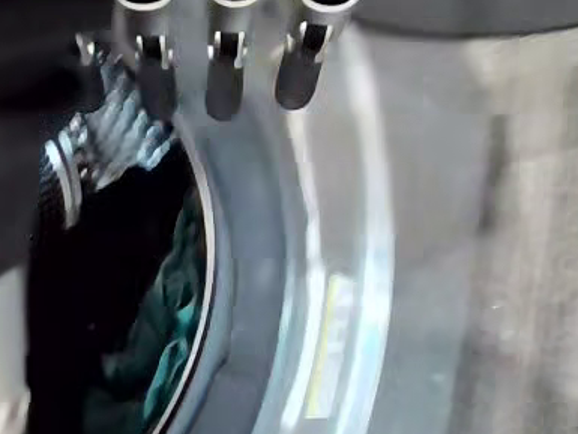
Pixel column 11, row 340 lies at roughly 8.5cm from the camera.
By my estimate, pixel column 15, row 23 is 5.5cm from the camera.
Of the two, pixel column 9, row 364 and pixel column 6, row 81, the farther is pixel column 9, row 364.
Pixel column 310, row 302 sits 27.1cm from the camera.
When pixel column 8, row 87 and pixel column 227, row 29 are compared by distance to the camera, the closer is pixel column 8, row 87.
The Euclidean distance from pixel column 9, row 364 to pixel column 227, row 29 measures 10.9cm.
